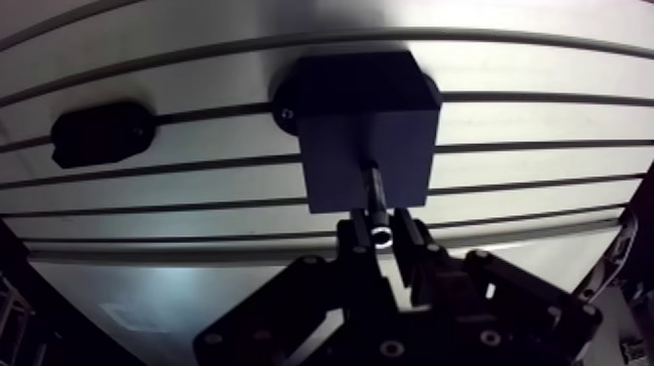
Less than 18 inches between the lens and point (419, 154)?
Yes
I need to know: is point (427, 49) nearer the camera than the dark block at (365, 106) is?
No
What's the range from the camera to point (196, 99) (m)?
0.257
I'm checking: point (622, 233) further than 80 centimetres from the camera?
No
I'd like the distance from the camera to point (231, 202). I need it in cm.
34.3
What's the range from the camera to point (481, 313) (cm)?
9.1
